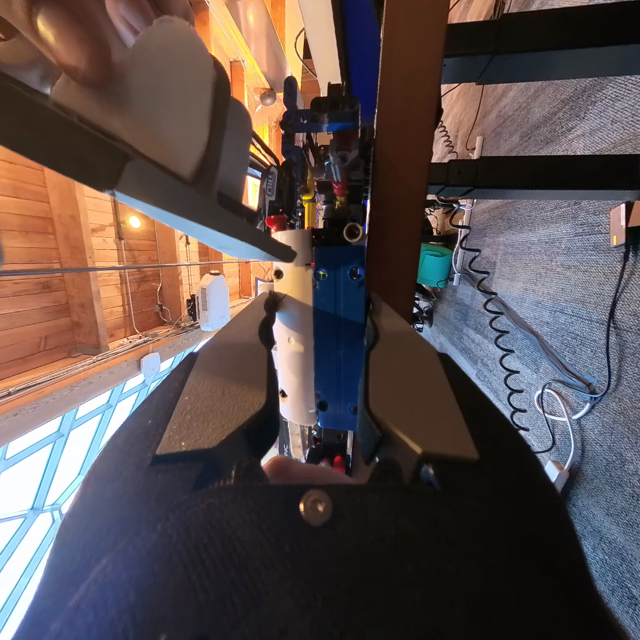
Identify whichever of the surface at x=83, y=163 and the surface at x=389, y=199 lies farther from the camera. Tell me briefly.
Farther: the surface at x=389, y=199
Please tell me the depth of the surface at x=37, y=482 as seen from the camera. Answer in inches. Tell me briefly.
Depth: 167.9 in.
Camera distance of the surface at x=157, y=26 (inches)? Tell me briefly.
3.4 in.
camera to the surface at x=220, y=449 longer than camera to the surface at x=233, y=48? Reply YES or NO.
NO
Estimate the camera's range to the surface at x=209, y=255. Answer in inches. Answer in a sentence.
Its depth is about 193.8 in.
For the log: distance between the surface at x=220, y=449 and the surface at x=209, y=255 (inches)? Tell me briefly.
About 212.5 in.
